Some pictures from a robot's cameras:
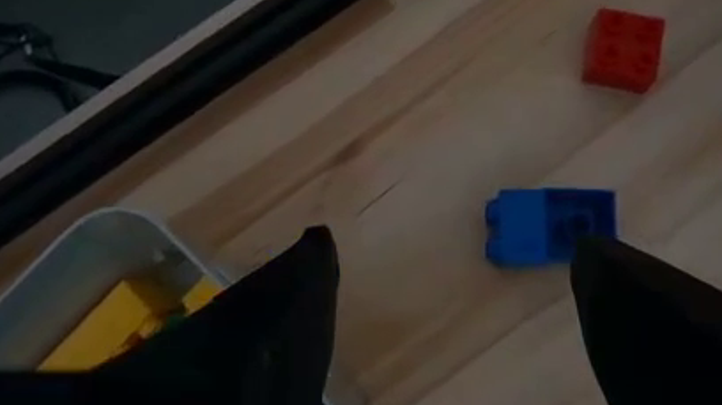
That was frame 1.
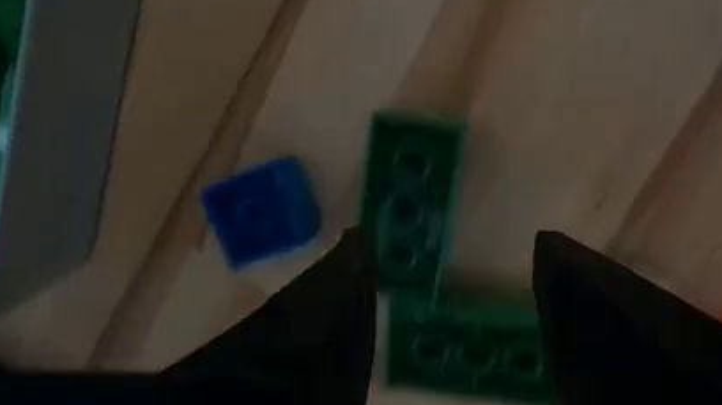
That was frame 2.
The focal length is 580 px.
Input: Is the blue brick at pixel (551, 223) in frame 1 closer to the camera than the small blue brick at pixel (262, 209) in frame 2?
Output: no
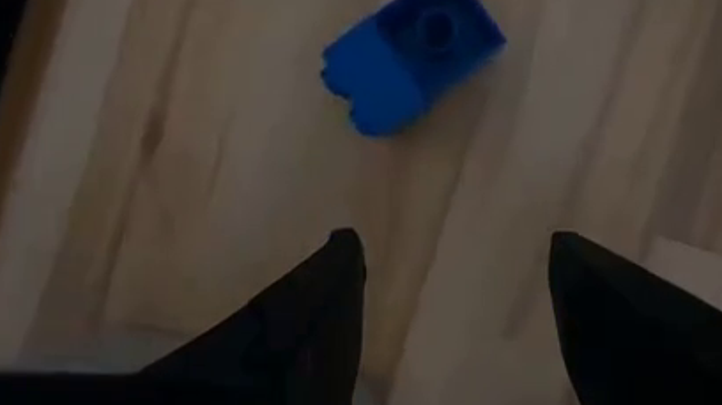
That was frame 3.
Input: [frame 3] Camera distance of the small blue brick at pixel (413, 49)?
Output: 18.1 centimeters
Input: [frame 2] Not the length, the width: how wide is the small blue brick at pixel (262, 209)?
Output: 3.8 centimeters
